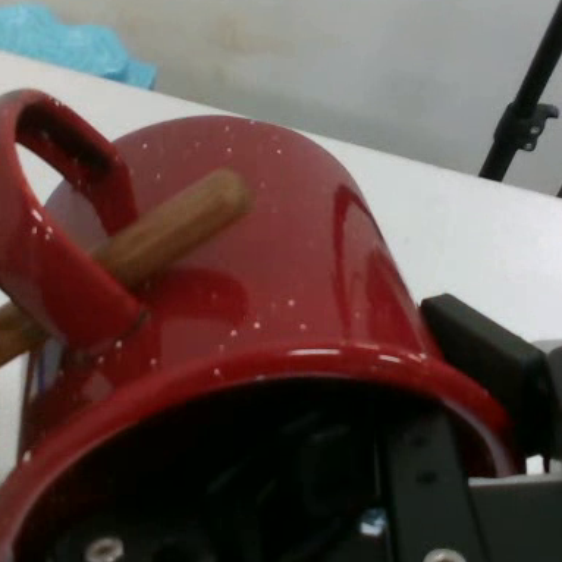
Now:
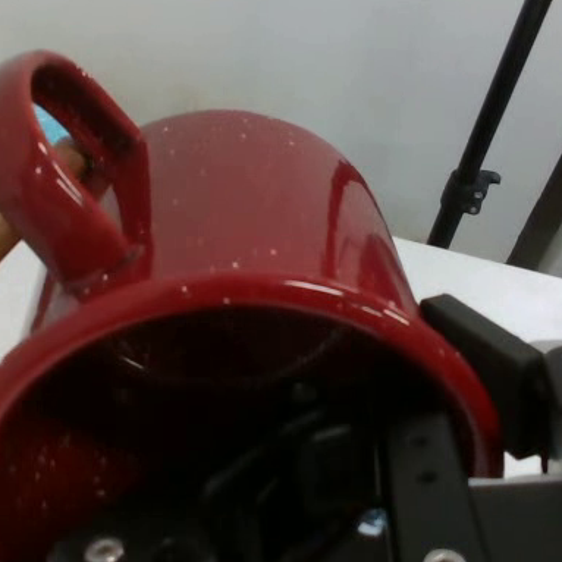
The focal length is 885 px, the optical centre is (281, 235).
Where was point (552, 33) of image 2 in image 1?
out of view
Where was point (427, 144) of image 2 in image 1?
[475, 79]
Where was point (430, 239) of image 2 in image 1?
[482, 172]
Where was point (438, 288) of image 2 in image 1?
[495, 224]
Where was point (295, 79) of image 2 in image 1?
[339, 9]
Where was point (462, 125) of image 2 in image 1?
[513, 59]
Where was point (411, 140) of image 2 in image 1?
[458, 75]
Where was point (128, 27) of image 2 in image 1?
out of view
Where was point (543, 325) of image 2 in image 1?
out of view
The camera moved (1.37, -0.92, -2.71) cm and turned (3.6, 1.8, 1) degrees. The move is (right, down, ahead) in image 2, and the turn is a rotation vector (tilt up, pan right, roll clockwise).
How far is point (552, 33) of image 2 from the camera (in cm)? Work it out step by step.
Match in image 1: out of view, so can't triangulate
Depth: about 93.0 cm
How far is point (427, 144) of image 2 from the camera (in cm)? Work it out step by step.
Match in image 1: (475, 79)
Lens distortion: small
Without the rotation = (475, 79) rotated by (-3.6, -1.8, -1) degrees = (442, 134)
Parallax in x = 442 - 427 = 15 px
Pixels from centre = 442 - 281 = 161 px
Depth = (focal length * move right - pixels from centre * move ahead) / parallax = (885 * 1.37 - 161 * (-2.71)) / 15 = (1212.45 - (-436.31)) / 15 = 1648.76 / 15 = 109.9 cm
